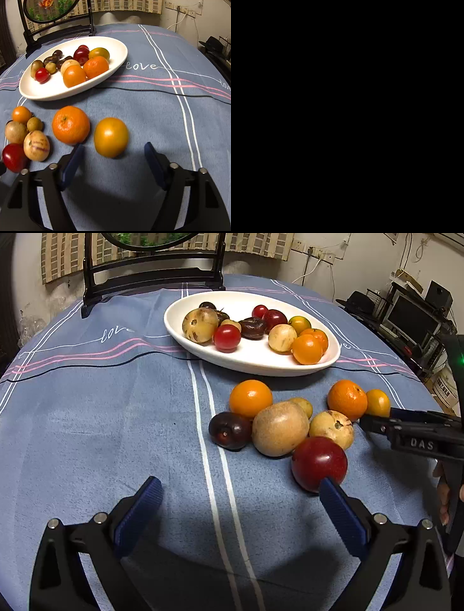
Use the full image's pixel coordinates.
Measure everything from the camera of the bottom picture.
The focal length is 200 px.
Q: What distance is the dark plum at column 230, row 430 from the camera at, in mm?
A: Depth: 138 mm.
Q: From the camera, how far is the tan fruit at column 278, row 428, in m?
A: About 0.127 m from the camera.
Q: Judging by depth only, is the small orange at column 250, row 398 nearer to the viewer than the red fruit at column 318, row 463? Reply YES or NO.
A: NO
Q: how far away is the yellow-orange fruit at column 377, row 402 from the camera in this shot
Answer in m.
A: It's 0.176 m away.
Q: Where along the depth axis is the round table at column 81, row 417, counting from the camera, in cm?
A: Close to 14.4 cm.
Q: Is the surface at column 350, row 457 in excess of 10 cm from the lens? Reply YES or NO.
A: YES
